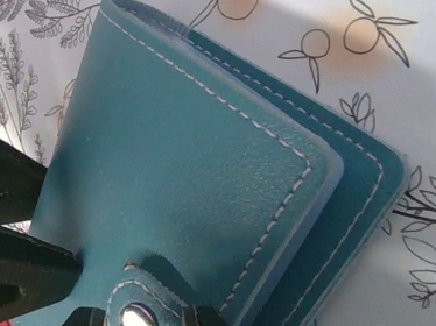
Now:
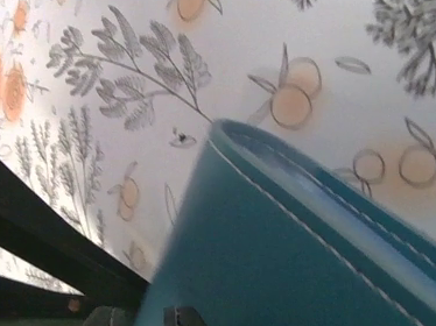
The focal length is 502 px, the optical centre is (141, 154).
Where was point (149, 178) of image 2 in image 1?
hidden
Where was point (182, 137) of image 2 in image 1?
hidden
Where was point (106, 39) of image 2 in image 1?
out of view
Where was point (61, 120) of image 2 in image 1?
out of view
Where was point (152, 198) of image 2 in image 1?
hidden
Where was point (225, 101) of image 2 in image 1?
[170, 4]
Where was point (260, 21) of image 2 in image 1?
out of view
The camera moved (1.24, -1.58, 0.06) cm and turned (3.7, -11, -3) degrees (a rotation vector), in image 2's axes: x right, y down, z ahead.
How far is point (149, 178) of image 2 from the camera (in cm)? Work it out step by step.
Same point in image 1: hidden, so can't triangulate
Depth: about 14.9 cm
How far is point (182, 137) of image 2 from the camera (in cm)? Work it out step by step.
Same point in image 1: hidden, so can't triangulate
Depth: about 13.6 cm
